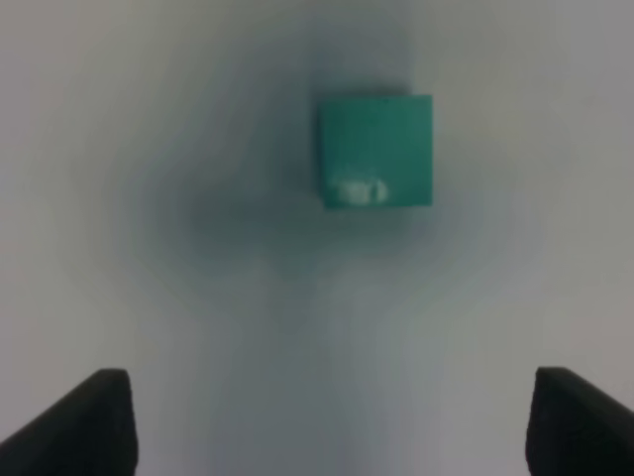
Q1. What's the approach-axis offset to the teal-green cube at (375, 151) from the fingertips in cm? Answer in JSON.
A1. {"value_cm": 11.4}

Q2. Could you tell me how far to the left or right the teal-green cube at (375, 151) is from the fingers in cm? Answer in JSON. Use signs: + is right.
A2. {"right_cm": 1.7}

Q3. If I want the jaws centered on the teal-green cube at (375, 151) vertically in the wrist view, how far up or down do I go in cm? Answer in JSON. Count down as positive.
A3. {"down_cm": -2.0}

